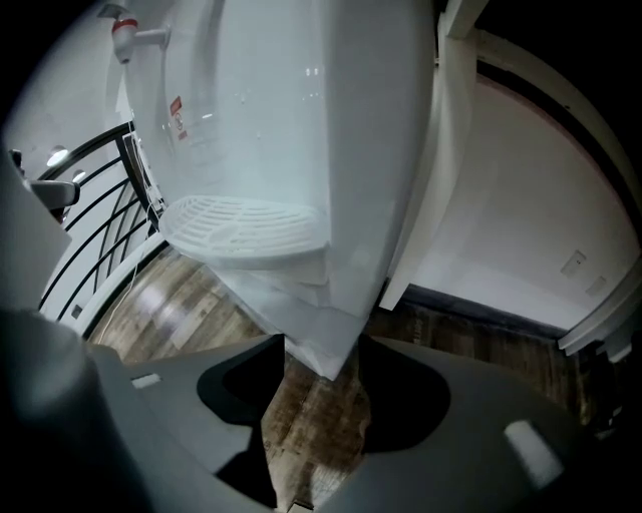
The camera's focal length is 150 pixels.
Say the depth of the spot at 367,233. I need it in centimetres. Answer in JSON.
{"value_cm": 5.2}

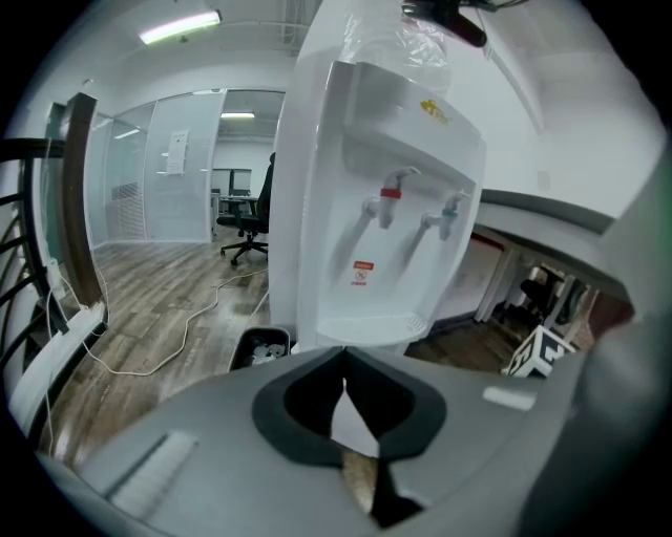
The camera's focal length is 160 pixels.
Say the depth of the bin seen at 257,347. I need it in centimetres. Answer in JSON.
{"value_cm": 49.5}

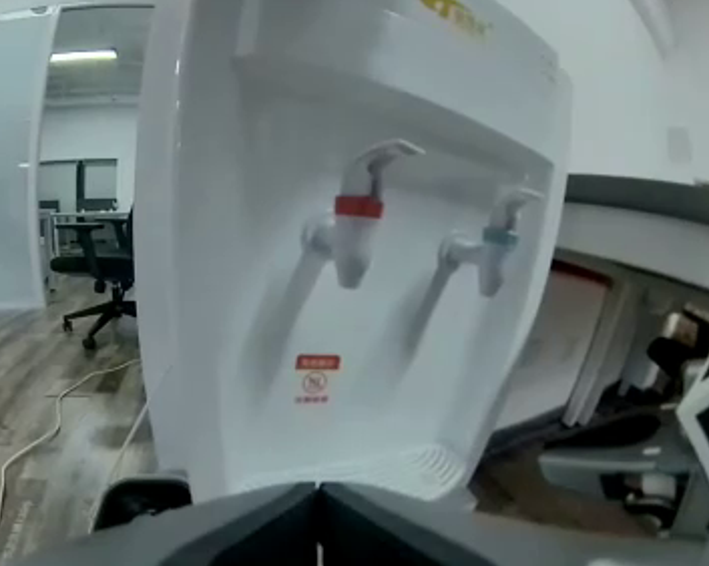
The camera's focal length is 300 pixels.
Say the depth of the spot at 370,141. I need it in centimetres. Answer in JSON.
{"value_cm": 18.7}

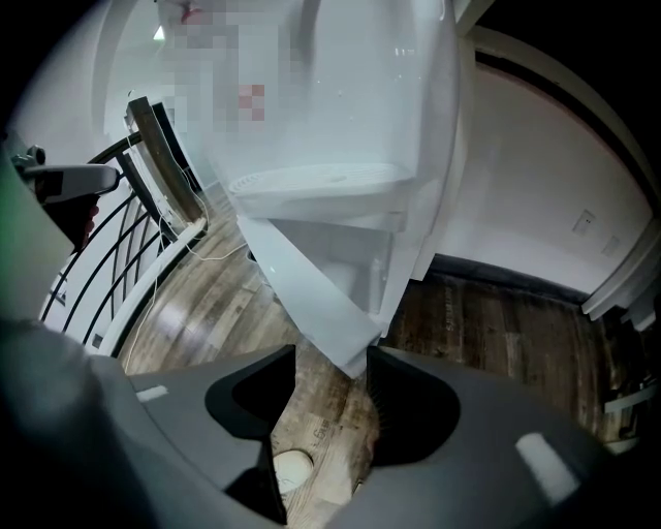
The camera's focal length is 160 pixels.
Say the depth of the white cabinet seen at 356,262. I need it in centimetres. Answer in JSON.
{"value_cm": 52.4}

